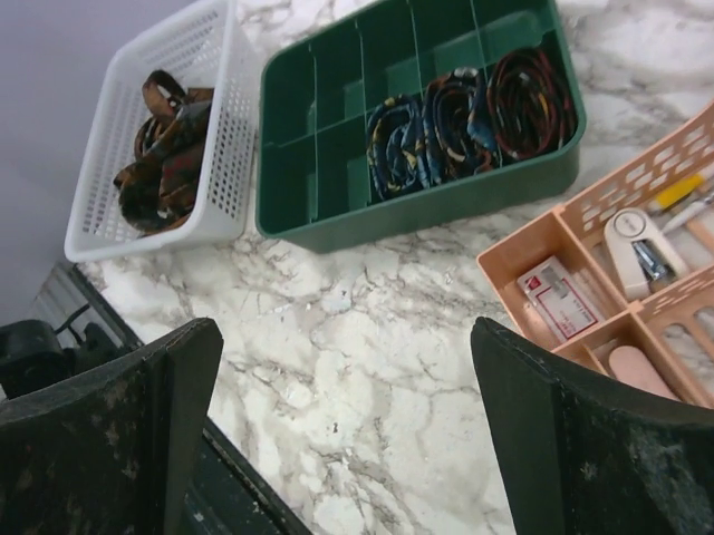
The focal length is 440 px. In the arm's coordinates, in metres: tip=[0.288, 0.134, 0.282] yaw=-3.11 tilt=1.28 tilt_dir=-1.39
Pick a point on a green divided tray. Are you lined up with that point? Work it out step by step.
Green divided tray: pixel (336, 100)
Going straight down, the gripper lands at: (499, 394)
Error right in the image ≈ -0.138 m
Error up in the image ≈ 0.340 m
Image right, in the arm's axes = (cos(yaw), sin(yaw)) = (cos(-3.11), sin(-3.11)) = (-1.000, -0.032)
Image up, in the arm's axes = (-sin(yaw), cos(yaw)) = (0.032, -1.000)
Move = error right * image right + error up * image up = -0.138 * (-1.000, -0.032) + 0.340 * (0.032, -1.000) = (0.149, -0.336) m
Target = tip + move = (0.288, 0.134) + (0.149, -0.336) = (0.437, -0.202) m
Length of the move = sqrt(0.149^2 + (-0.336)^2) = 0.368 m
Lined up (within 0.02 m)? 0.368 >= 0.02, so no
